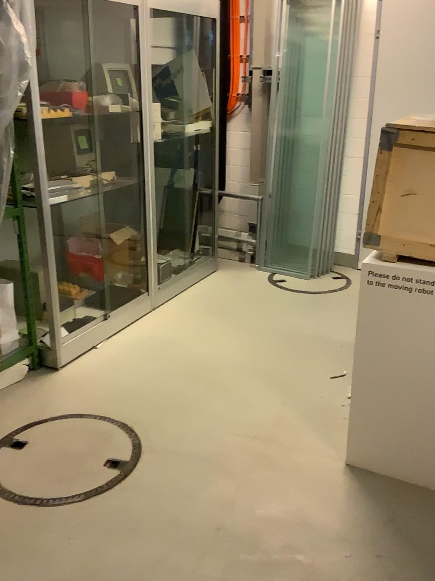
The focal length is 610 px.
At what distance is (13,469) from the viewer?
8.11 feet

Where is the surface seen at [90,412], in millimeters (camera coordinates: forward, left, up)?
(2888, 605, -578)

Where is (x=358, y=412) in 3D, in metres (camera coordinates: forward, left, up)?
(2.43, -0.56, -0.49)

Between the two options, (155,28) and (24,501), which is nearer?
(24,501)

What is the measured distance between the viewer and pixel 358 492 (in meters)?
2.35

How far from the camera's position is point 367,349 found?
2332 mm

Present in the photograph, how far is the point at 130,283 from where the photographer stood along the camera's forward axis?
161 inches

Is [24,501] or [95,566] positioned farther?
[24,501]

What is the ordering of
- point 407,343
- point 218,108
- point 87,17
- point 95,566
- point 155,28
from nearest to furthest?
point 95,566 < point 407,343 < point 155,28 < point 87,17 < point 218,108

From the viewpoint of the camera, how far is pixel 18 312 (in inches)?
125

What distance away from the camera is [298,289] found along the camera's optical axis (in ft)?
14.8

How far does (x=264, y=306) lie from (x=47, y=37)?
7.61 ft

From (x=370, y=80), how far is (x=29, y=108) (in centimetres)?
273

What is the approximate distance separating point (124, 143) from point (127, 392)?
1723 millimetres

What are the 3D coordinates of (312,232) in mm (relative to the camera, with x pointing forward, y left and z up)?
(4782, -751, 458)

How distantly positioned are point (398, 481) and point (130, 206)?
2.41m

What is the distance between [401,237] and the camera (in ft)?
7.24

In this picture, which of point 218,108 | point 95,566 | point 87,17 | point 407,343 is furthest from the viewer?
point 218,108

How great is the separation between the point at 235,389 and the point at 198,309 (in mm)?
1108

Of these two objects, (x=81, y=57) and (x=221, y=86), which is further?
(x=221, y=86)

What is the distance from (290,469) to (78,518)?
2.80ft

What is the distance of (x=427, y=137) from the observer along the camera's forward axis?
204cm

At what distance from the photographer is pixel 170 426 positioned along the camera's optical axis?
2798 millimetres
